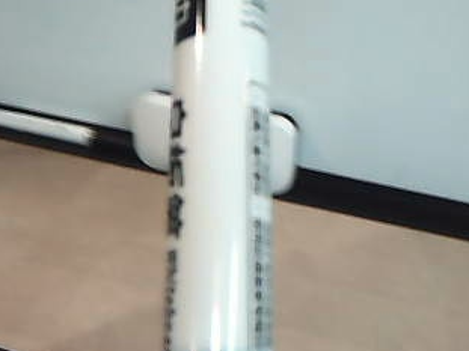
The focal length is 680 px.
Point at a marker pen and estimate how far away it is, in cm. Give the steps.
Location: (220, 170)
Opposite edges: (171, 158), (269, 155)
Span in pixels = √((269 − 171)² + (158 − 155)²) = 98 px
Actual span ≈ 1.4 cm
Distance = focal length × actual span / span in pixels = 680 × 1.4 / 98 = 9.7 cm
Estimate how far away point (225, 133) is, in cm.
9.8
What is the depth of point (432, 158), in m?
0.48
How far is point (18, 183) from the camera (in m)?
1.70
